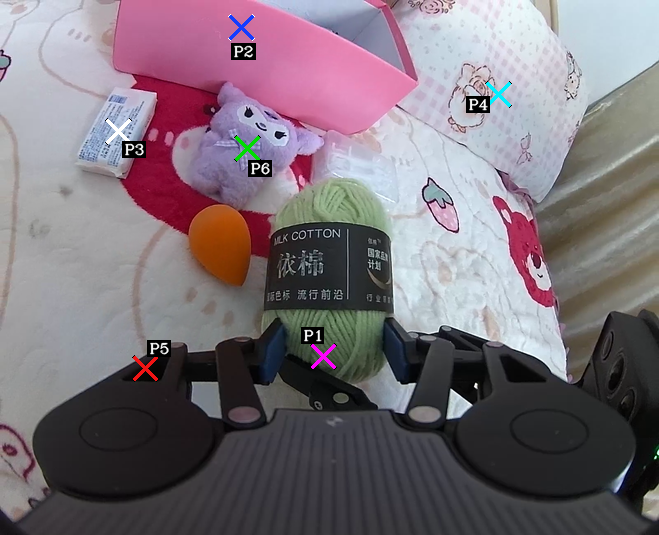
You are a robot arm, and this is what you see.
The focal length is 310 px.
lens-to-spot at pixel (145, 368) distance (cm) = 7.3
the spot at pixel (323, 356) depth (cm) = 12.6
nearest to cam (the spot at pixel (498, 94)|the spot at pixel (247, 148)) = spot at pixel (247, 148)
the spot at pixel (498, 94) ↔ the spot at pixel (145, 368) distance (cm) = 62.5
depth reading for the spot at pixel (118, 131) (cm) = 17.0
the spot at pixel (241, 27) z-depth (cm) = 18.7
